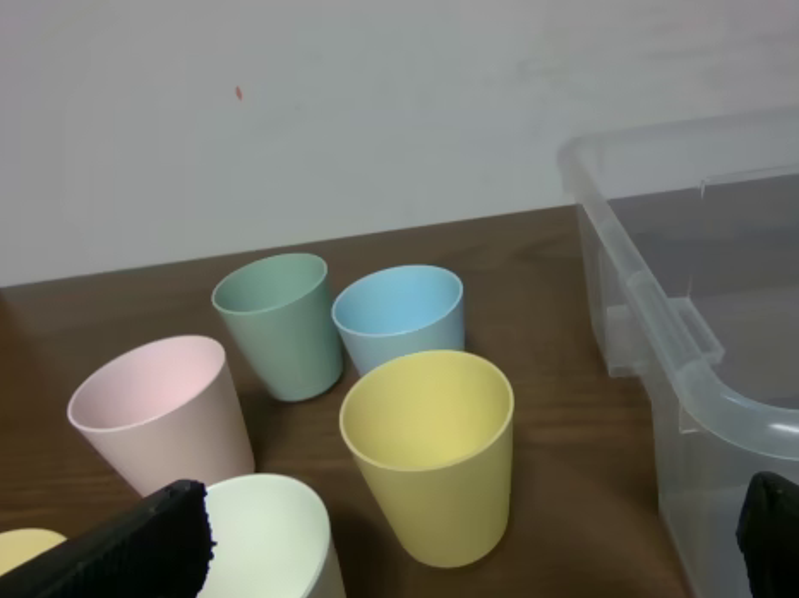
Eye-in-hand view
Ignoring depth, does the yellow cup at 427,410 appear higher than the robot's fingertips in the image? yes
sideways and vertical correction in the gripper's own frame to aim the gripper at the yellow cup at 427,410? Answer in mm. left 18 millimetres, down 99 millimetres
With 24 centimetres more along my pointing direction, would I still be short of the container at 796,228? yes
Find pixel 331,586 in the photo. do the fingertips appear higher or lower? higher
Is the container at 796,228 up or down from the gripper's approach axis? down
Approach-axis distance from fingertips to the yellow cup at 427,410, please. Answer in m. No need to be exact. approximately 0.16 metres
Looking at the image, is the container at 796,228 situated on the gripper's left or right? right
